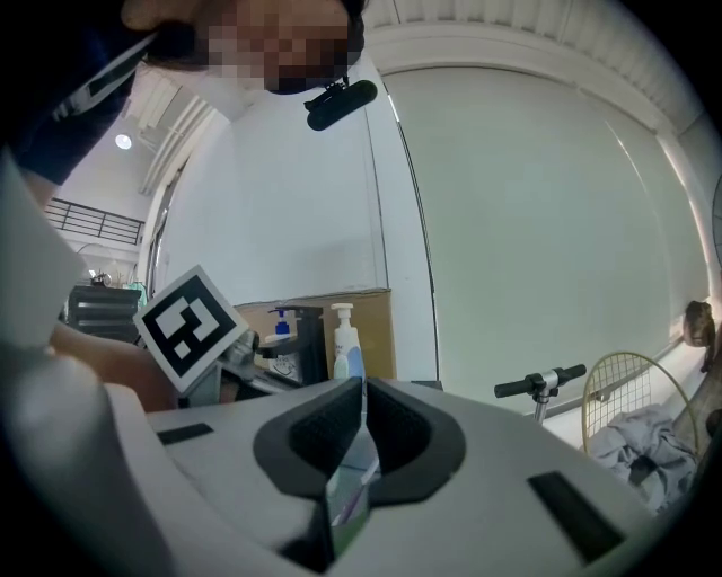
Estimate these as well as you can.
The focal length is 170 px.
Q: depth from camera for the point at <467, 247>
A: The camera is separated from the point at <467, 247> by 53.3 cm.
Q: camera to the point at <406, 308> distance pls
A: Looking through the camera, the point at <406, 308> is about 37.0 cm away.
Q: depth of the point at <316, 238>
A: The z-distance from the camera to the point at <316, 238> is 49.0 cm.
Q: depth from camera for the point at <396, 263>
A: Relative to the camera, the point at <396, 263> sits at a depth of 38.8 cm.
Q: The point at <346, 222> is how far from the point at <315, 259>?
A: The real-world distance between the point at <315, 259> and the point at <346, 222> is approximately 14.1 cm.
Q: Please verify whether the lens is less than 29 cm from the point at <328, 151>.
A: No.
